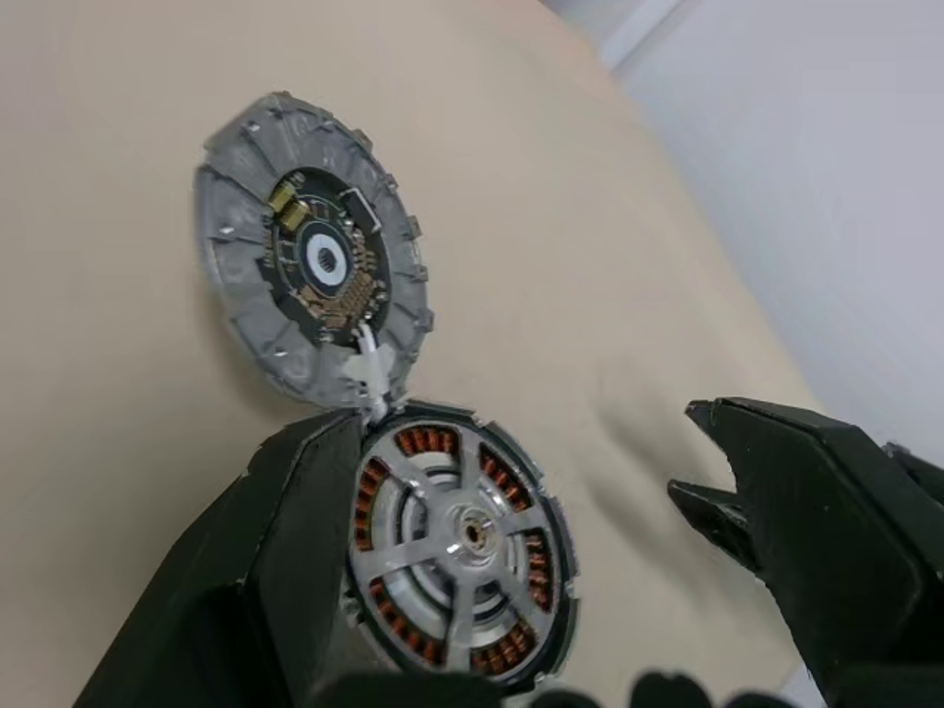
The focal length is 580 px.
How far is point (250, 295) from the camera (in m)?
0.131
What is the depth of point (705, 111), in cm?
89.8
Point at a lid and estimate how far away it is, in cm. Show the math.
Position in the image: (306, 232)
Edge pixels: (243, 112), (385, 397)
Size in the image = √((385 − 243)² + (397 − 112)²) = 318 px
Physical size ≈ 8.2 cm
Distance = focal length × physical size ÷ size in the image = 580 × 8.2 ÷ 318 = 15.0 cm
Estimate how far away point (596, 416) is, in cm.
29.9
